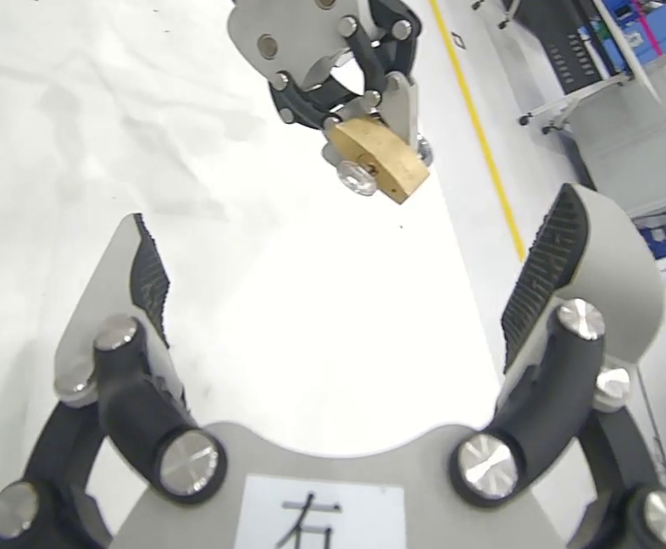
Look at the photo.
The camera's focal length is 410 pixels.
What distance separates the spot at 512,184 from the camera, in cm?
Around 238.4 cm
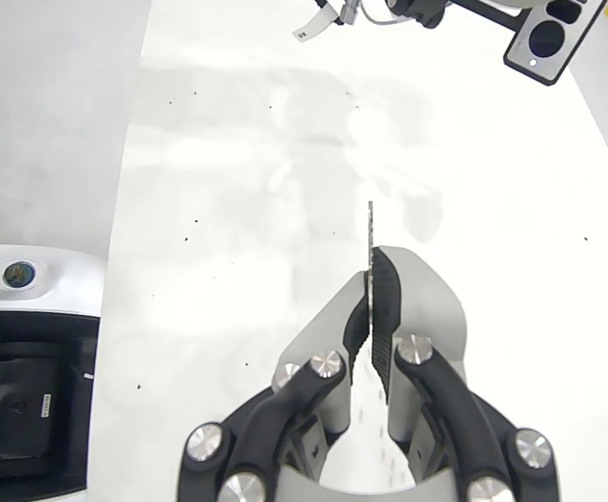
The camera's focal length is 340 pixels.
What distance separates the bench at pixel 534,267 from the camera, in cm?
Around 32.4 cm
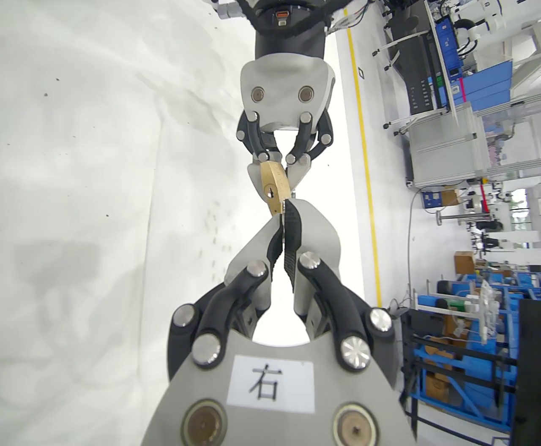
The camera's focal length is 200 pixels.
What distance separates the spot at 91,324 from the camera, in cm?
Around 18.6 cm
